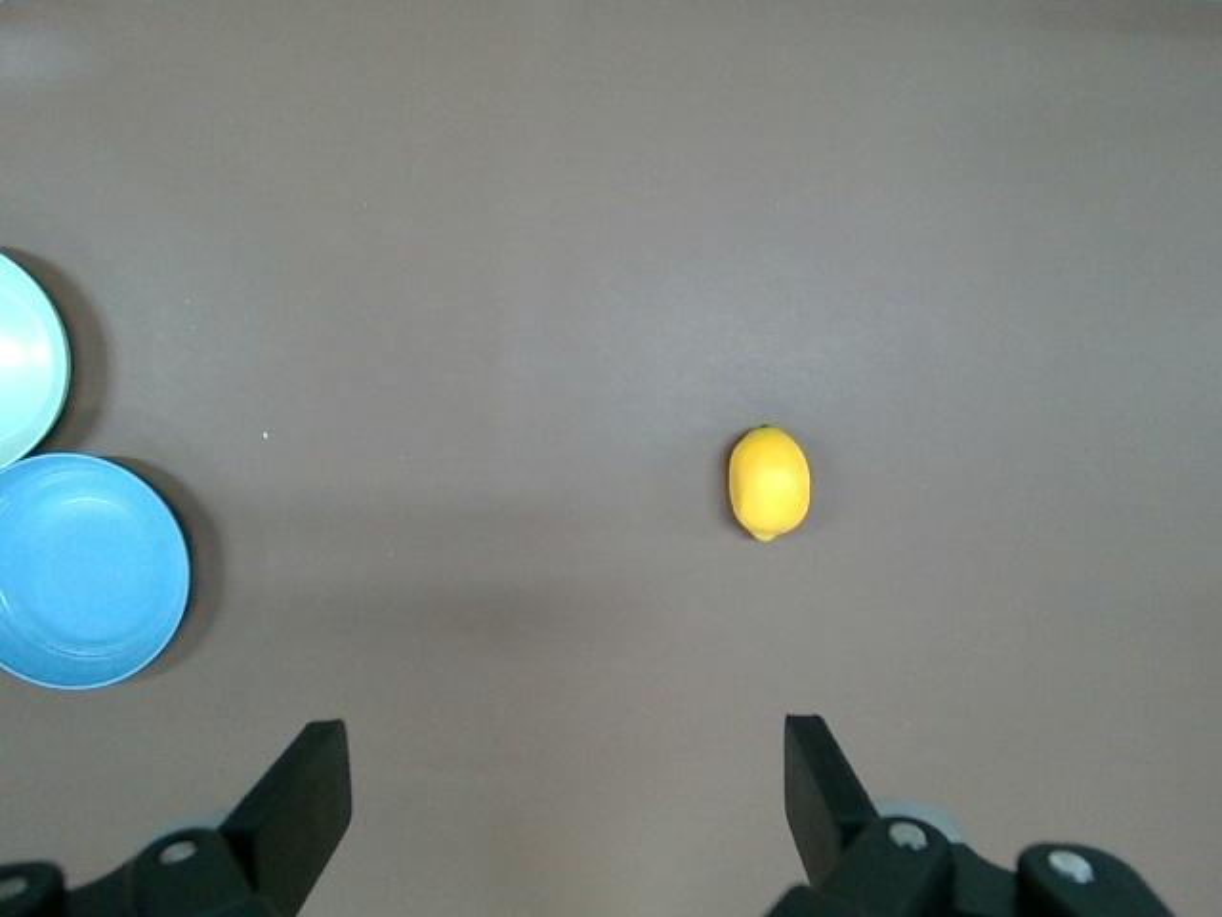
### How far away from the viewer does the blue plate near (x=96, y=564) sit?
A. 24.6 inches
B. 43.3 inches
A

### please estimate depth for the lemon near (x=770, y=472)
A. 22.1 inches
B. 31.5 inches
A

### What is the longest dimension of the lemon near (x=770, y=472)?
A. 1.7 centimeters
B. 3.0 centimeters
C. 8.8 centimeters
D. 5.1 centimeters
C

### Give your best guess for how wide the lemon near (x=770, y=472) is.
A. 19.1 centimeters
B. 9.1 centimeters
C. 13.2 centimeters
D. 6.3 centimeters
D

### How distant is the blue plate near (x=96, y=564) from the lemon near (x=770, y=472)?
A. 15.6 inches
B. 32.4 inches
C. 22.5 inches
C

